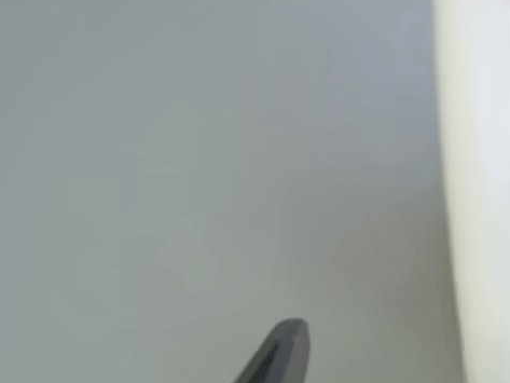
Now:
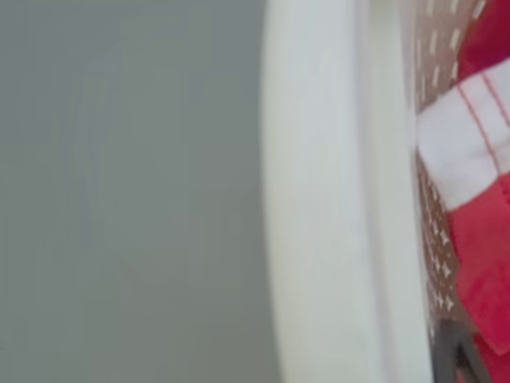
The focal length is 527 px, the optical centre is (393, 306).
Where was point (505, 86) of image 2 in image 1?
out of view
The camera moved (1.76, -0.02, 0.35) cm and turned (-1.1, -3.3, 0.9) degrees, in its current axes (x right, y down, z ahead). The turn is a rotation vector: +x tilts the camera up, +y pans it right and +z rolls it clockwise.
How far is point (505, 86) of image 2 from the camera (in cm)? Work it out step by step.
In image 1: out of view, so can't triangulate
Estimated depth ≈ 8.6 cm
